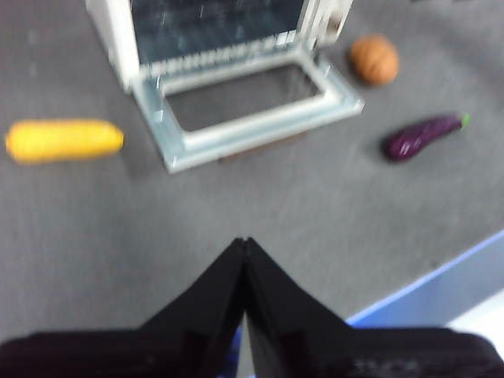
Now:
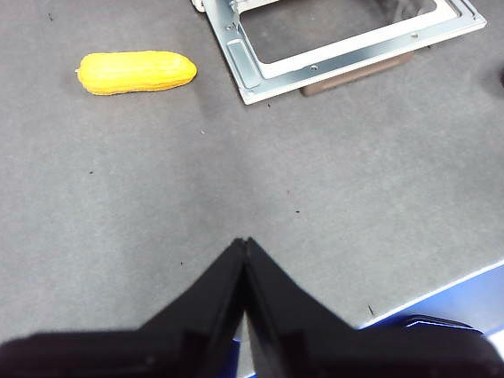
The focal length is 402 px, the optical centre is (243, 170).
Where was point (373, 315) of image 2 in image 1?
hidden
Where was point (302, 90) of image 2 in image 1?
[220, 157]
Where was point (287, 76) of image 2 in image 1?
[206, 144]
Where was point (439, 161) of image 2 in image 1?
[335, 216]
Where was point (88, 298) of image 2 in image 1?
hidden
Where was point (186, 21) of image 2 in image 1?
[113, 97]
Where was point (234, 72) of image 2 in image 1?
[159, 140]
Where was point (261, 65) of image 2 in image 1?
[183, 133]
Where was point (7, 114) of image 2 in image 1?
out of view
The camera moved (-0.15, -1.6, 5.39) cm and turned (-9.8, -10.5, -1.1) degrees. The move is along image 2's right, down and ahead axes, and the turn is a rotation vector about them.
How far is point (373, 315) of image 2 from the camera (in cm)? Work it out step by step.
Match in image 1: hidden, so can't triangulate
Estimated depth: about 38.5 cm
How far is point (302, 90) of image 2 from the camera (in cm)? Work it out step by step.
Match in image 1: (220, 157)
Lens distortion: small
Corrected for the turn = (220, 157) rotated by (9.8, 10.5, 1.1) degrees = (295, 87)
Disparity in x = 295 - 302 = -7 px, too small to triangulate
Estimated depth: about 48.5 cm
